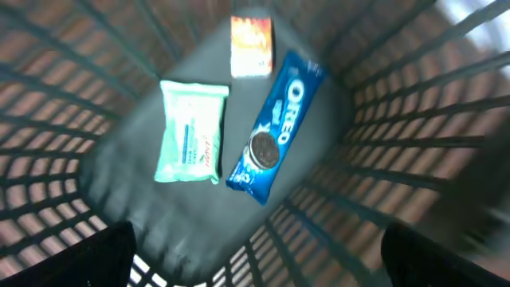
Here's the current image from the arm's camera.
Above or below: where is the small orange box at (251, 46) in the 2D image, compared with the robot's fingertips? Above
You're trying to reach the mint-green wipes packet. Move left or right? Left
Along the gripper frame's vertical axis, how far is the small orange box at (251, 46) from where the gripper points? 0.036 m up
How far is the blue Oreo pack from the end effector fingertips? ~0.259 m
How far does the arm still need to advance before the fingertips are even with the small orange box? ~0.304 m
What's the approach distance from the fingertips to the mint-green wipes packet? ~0.237 m
